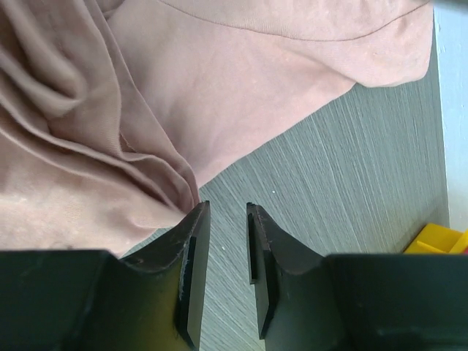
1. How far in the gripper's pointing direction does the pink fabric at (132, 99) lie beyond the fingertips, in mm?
About 48 millimetres.
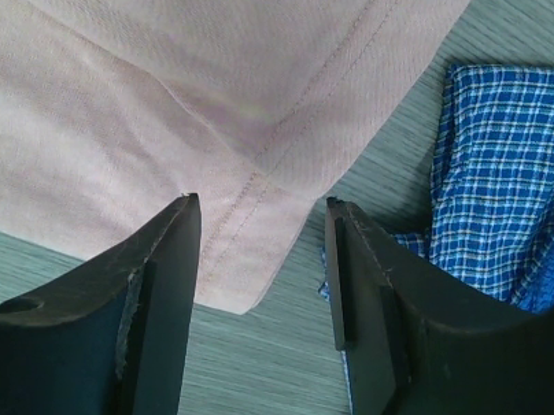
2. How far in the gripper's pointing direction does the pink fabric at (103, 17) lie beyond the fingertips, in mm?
About 48 millimetres.
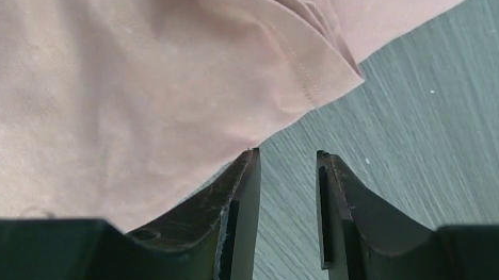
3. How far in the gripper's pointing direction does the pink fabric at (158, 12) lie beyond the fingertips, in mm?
About 53 millimetres.
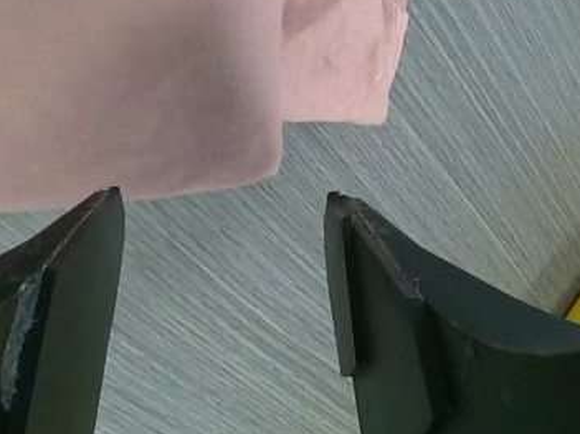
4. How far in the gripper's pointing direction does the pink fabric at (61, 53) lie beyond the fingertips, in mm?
About 41 millimetres.
